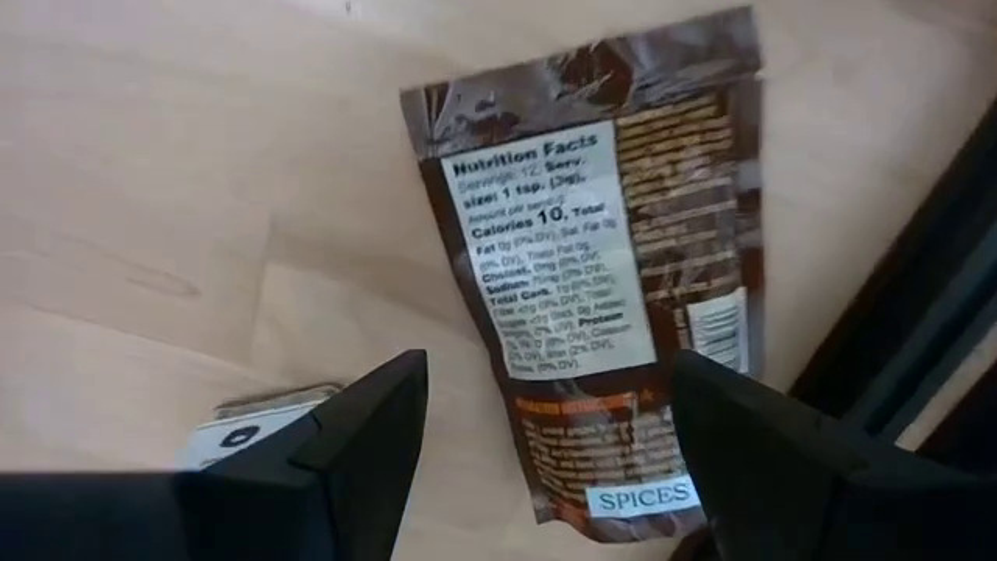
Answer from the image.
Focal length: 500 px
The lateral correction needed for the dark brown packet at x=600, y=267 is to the right.
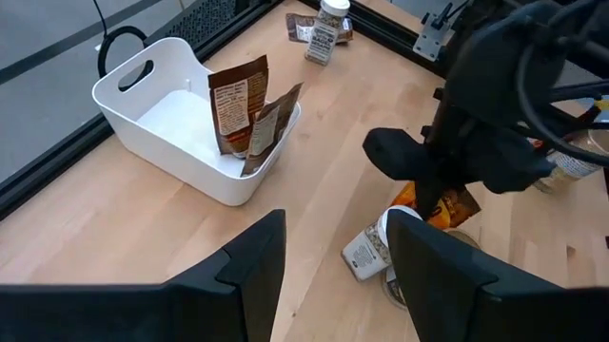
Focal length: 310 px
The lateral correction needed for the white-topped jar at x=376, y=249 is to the right.
